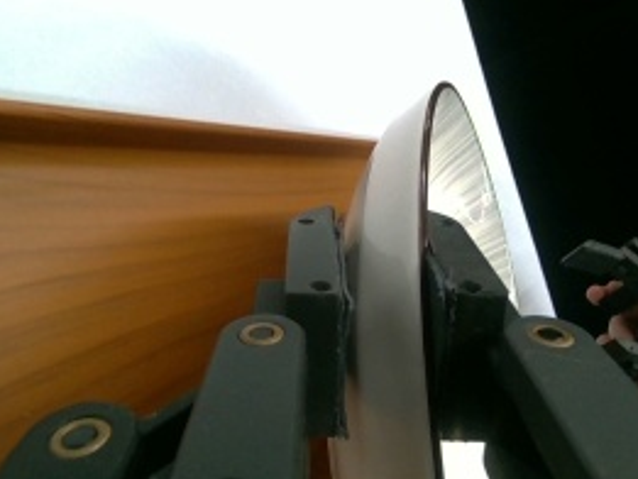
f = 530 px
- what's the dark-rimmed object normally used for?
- holding or serving food
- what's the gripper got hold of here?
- a whitish dish
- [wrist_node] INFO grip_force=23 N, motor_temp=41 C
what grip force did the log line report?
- The log reported a grip force of 23 N.
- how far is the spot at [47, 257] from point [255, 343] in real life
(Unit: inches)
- 2.6 in
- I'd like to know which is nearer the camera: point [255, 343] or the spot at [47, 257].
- Point [255, 343]
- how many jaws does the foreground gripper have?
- two
